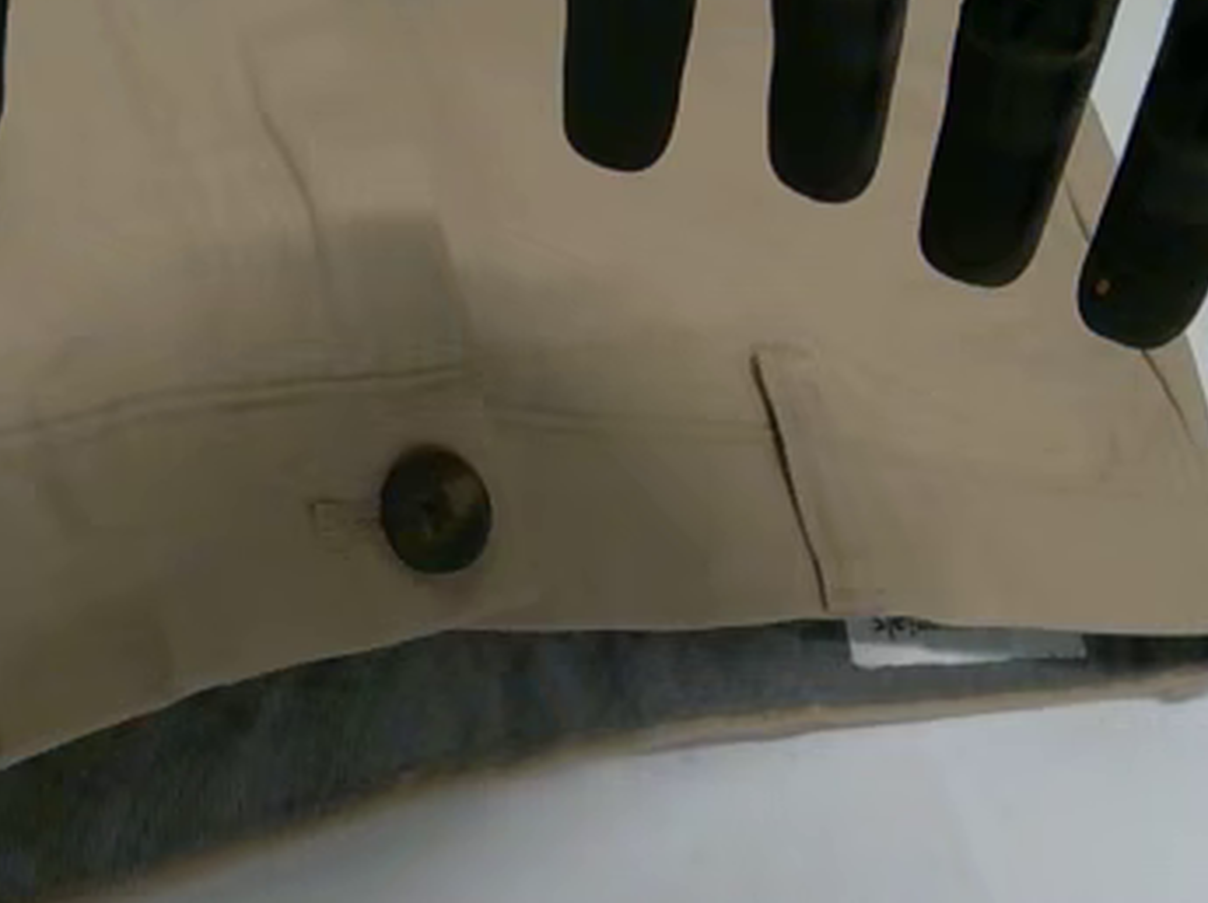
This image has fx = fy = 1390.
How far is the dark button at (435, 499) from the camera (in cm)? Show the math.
Physical span ≈ 1.8 cm
Edge pixels: (435, 449), (435, 572)
Apparent span = 572 - 449 = 123 px
Depth = focal length · physical span / apparent span = 1390 · 1.8 / 123 = 20.3 cm
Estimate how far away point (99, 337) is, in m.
0.18
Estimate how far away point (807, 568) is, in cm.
24.7
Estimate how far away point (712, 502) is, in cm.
24.2
